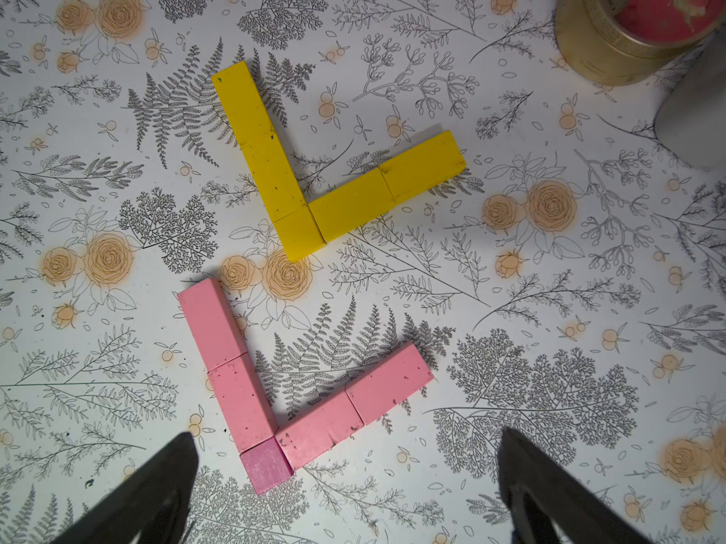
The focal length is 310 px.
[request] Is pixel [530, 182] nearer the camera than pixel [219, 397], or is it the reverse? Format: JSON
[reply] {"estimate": "pixel [219, 397]"}
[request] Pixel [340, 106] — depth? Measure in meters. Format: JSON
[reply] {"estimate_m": 0.255}
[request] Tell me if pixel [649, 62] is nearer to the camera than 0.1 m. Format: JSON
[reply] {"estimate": false}
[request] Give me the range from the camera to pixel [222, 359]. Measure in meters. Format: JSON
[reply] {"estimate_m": 0.224}
